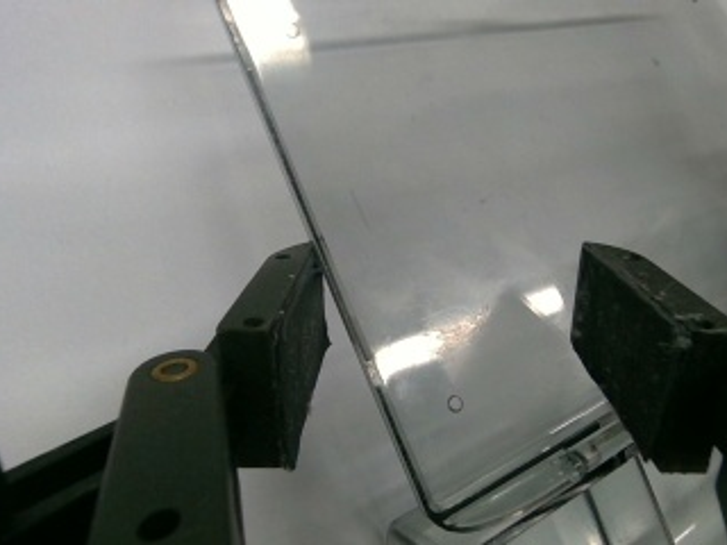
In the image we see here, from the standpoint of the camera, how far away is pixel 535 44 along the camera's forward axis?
0.574 feet

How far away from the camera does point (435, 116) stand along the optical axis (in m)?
0.154

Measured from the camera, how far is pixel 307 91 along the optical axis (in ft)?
0.469

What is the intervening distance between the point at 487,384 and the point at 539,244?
4.9 centimetres

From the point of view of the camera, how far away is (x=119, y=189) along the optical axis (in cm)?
12.3

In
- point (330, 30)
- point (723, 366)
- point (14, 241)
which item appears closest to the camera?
point (723, 366)

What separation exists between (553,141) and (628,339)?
0.362 ft

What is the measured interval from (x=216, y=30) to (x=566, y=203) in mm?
119

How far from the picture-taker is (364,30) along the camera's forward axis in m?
0.154

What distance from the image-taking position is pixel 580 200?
16.3cm

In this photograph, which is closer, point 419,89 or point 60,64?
point 60,64

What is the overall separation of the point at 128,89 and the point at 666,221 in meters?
0.178

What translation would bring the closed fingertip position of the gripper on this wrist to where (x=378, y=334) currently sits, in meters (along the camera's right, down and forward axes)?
(-0.015, 0.014, 0.019)

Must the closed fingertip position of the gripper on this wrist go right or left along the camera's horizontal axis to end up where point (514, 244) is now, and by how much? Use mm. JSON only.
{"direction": "right", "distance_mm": 28}

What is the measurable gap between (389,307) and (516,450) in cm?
5.3

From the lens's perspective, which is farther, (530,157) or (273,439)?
(530,157)

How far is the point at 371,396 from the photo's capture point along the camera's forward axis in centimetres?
12.8

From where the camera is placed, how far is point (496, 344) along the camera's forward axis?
139mm

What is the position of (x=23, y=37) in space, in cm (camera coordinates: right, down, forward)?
(-8.1, -5.7, 12.5)

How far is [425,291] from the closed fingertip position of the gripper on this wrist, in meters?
0.028

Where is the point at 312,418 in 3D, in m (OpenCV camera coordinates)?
(-0.012, 0.036, 0.122)

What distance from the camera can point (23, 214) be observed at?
0.116 metres

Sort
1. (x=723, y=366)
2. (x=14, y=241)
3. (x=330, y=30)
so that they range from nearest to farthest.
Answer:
(x=723, y=366) → (x=14, y=241) → (x=330, y=30)

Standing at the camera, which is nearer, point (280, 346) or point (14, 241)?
point (280, 346)

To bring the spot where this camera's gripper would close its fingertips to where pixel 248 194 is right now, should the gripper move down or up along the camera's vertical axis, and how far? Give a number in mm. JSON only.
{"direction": "up", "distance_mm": 22}

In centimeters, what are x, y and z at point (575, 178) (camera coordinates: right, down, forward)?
(7.4, -3.3, 16.5)
